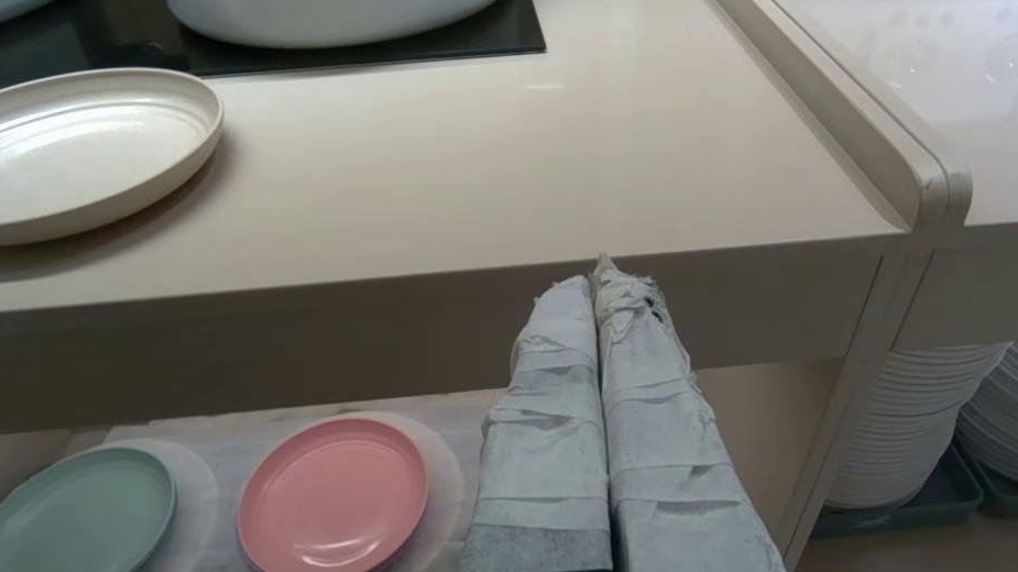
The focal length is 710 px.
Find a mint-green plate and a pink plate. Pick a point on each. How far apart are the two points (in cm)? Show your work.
Mint-green plate: at (72, 532), depth ≈ 72.1 cm
Pink plate: at (332, 501), depth ≈ 73.0 cm
Difference in the image plane ≈ 27.0 cm
Depth difference = 73.0 − 72.1 = 0.9 cm
Straight-line distance = √(difference in the image plane² + depth difference²) = √(27.0² + 0.9²) = 27.0 cm
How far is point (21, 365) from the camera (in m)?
0.368
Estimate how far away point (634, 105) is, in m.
0.483
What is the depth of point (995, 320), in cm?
42.9
